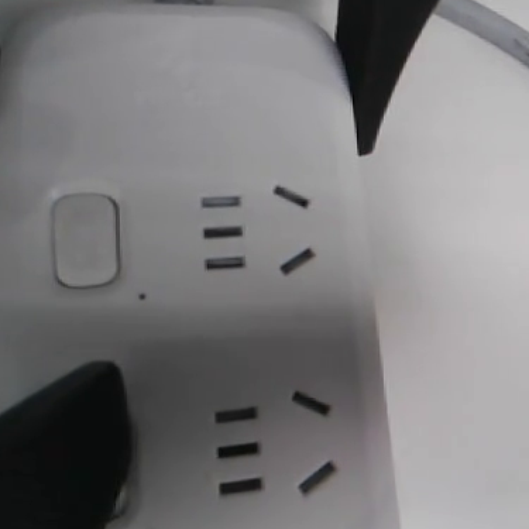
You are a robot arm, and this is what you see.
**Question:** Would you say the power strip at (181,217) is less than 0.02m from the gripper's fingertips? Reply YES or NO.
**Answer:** NO.

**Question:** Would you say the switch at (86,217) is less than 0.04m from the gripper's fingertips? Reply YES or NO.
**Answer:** NO.

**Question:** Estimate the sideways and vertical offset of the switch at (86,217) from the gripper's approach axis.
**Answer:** 0.048m left, then 0.038m up.

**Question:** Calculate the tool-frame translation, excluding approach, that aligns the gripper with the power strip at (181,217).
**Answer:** 0.033m left, then 0.037m up.

